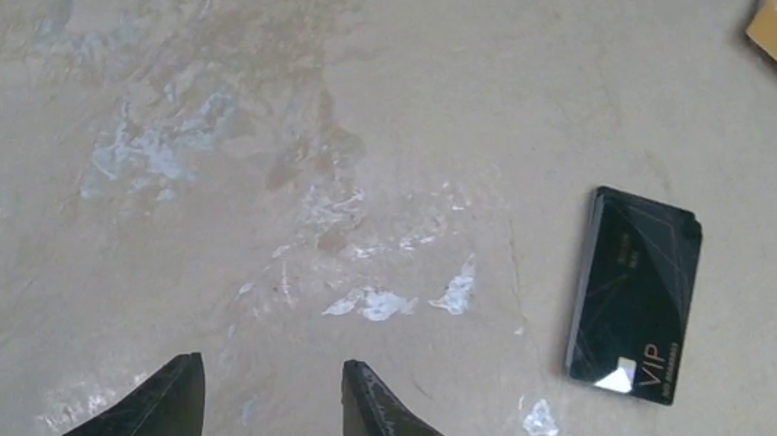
### Is the black credit card @ (643, 246) closest to the right or left edge of the photo?
right

### For the longest reach from an image edge to the black credit card @ (643, 246), should the arm enter from the left or right edge?
left

